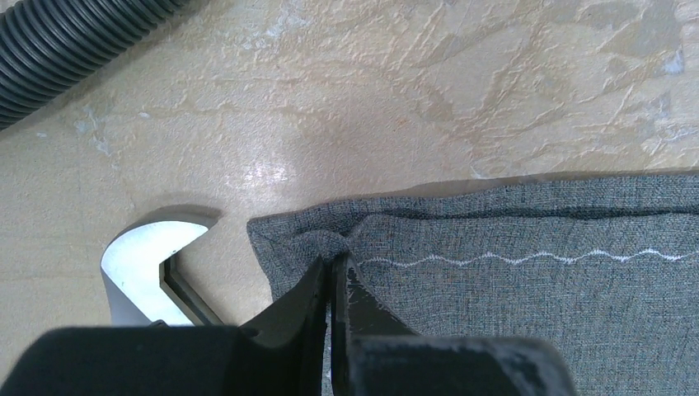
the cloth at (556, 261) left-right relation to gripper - Right.
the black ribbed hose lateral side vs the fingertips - Left.
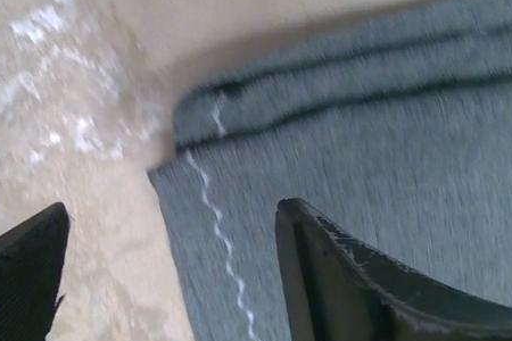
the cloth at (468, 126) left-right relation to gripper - Right.
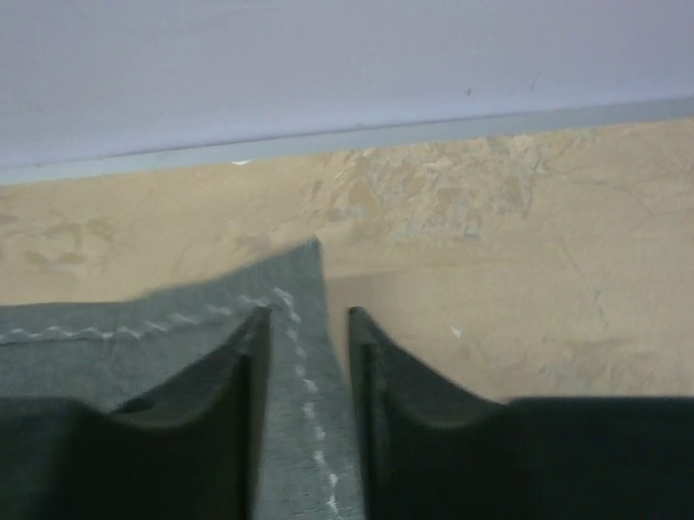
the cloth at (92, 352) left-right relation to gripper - Left.
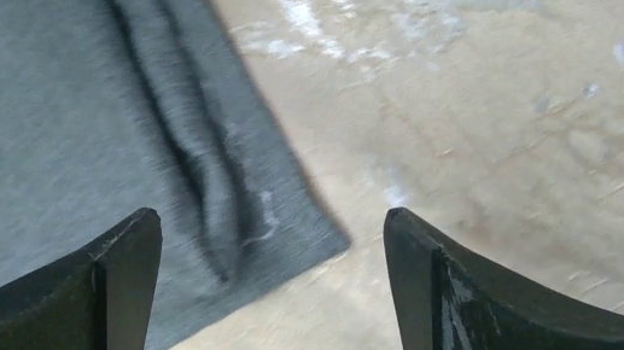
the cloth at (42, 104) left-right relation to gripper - Left.
